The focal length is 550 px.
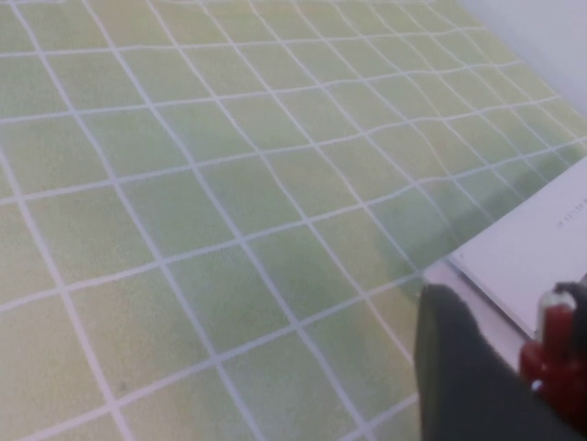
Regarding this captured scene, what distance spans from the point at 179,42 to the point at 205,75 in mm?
33

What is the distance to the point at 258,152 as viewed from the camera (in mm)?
301

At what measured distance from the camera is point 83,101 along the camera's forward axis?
279 mm

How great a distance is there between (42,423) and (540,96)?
0.451 metres

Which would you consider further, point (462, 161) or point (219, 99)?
point (462, 161)

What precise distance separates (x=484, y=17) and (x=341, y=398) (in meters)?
0.466

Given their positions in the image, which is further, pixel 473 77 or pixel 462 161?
pixel 473 77

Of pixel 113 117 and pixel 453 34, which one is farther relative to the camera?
pixel 453 34

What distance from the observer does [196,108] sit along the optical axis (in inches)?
12.08

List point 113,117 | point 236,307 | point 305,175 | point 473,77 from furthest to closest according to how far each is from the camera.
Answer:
1. point 473,77
2. point 305,175
3. point 113,117
4. point 236,307

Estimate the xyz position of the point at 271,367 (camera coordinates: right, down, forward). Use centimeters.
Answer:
(-0.6, 5.5, 21.8)

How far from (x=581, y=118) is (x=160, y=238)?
396mm

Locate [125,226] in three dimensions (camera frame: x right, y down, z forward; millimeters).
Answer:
(-69, 0, 238)

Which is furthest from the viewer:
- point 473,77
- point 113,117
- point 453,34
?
point 453,34

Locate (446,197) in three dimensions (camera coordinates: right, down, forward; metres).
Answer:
(0.095, -0.018, 0.332)

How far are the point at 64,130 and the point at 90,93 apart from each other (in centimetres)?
3.3

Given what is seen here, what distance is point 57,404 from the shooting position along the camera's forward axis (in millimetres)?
181

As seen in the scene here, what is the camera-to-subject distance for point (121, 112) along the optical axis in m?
0.283

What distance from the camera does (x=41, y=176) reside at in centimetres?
23.9

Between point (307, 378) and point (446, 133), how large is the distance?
22.7 cm

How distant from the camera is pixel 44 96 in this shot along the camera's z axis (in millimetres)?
271

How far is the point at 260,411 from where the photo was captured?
0.672 feet

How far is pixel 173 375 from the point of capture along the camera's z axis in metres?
0.202
